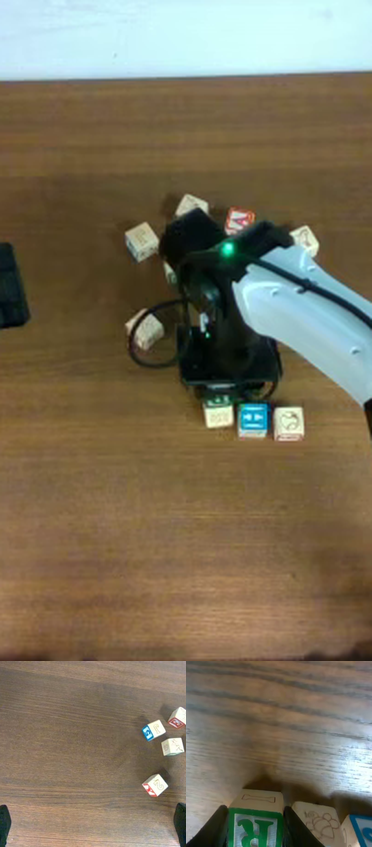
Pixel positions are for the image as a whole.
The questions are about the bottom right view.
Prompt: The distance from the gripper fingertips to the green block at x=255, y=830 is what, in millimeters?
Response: 13 mm.

